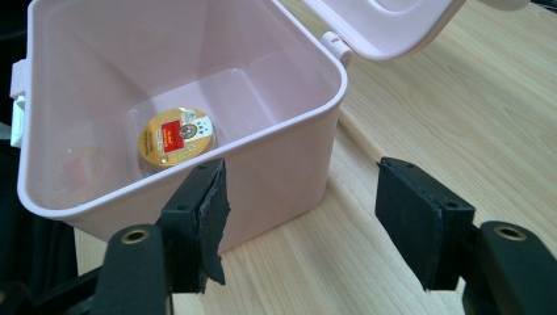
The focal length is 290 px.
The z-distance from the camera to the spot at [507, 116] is 27.9 cm.
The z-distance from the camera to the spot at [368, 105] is 30.0 cm.
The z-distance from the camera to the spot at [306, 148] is 15.6 cm.
